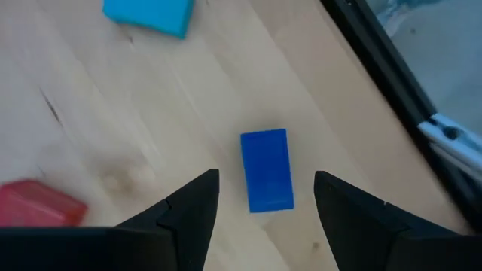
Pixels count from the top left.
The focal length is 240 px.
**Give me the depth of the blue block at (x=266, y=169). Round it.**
Around 7 inches.

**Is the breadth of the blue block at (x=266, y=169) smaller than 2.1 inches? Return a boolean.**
true

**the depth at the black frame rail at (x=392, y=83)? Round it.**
The camera is 8 inches from the black frame rail at (x=392, y=83).

